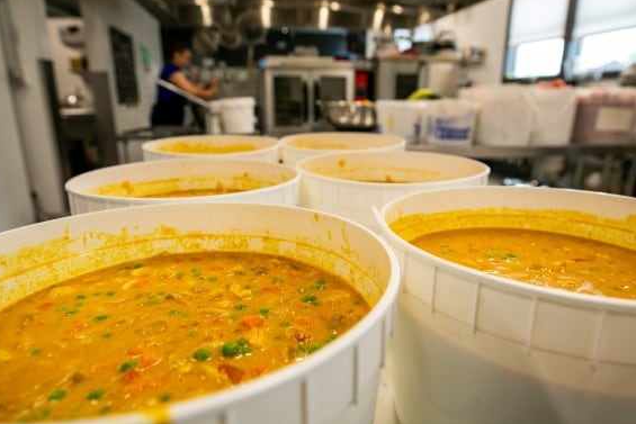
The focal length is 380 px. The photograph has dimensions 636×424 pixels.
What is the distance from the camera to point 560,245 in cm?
100

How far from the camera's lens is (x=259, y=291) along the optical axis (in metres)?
0.84

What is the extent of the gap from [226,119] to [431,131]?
1.45 m

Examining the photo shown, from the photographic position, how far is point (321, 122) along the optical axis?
12.2 feet

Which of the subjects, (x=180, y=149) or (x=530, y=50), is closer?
(x=180, y=149)

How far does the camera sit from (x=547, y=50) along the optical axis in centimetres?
558

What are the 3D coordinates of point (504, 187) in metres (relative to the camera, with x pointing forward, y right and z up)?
(1.03, 0.51, 0.07)

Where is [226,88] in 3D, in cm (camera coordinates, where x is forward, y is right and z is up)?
(554, -133, 181)

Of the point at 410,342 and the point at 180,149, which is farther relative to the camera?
the point at 180,149

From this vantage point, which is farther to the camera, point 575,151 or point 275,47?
point 275,47

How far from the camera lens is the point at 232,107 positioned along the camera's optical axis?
275 centimetres

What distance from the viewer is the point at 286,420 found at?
0.36 metres

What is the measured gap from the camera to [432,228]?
1057mm

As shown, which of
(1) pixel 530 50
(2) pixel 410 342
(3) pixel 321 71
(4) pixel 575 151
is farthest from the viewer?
(1) pixel 530 50

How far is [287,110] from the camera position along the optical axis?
12.8ft

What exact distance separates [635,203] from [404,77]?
12.1 ft

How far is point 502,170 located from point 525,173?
245 mm

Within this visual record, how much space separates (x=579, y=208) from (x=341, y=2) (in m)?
3.43

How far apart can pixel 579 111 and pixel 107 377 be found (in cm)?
313

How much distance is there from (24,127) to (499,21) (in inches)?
273

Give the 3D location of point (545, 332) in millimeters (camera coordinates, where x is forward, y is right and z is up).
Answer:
(492, 294, -156)

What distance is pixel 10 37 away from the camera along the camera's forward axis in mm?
3095

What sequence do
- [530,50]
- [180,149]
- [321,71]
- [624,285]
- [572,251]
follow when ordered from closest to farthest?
[624,285], [572,251], [180,149], [321,71], [530,50]
